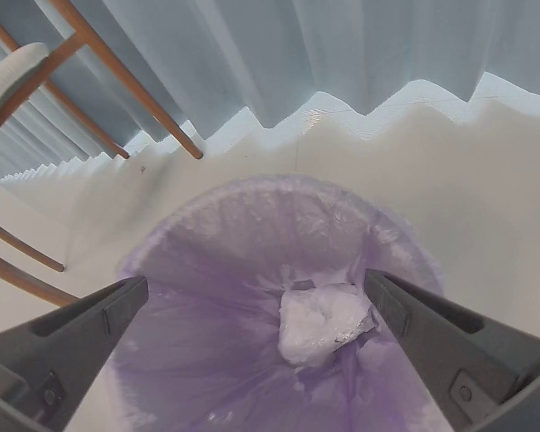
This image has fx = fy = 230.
The distance between the lens and the surface at column 204, row 45 is 0.390 m.
From the surface at column 213, row 253 to the surface at column 90, row 0 it is 0.479 m.
The surface at column 213, row 253 lies at roughly 0.212 m from the camera.
Relative to the camera, the surface at column 270, row 105 sits at a depth of 0.448 m.
Comparing how far the surface at column 54, row 218 and the surface at column 168, row 339 are from the camera, the farther is the surface at column 54, row 218.
Along the camera's viewing axis, the surface at column 90, row 0 is 0.230 m out.
The estimated depth of the surface at column 370, row 36 from the camera is 0.283 m.
